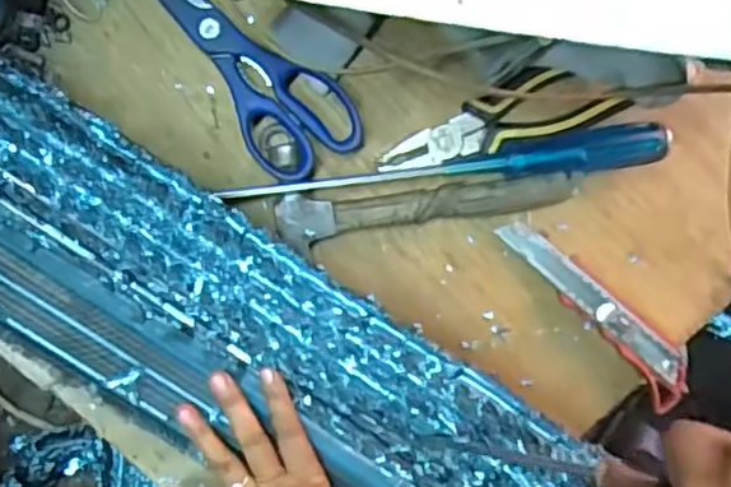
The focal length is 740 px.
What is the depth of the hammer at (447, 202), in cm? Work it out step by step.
Opposite edges: (274, 222), (569, 198)
Actual size across the line of sight ≈ 19.9 cm
Size in the image = √((569 − 274)² + (222 − 198)²) = 296 px
Distance = focal length × actual size ÷ size in the image = 740 × 19.9 ÷ 296 = 49.7 cm
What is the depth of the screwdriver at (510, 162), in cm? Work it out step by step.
Opposite edges: (221, 200), (667, 128)
Actual size across the line of sight ≈ 29.7 cm
Size in the image = √((667 − 221)² + (200 − 128)²) = 452 px
Distance = focal length × actual size ÷ size in the image = 740 × 29.7 ÷ 452 = 48.6 cm
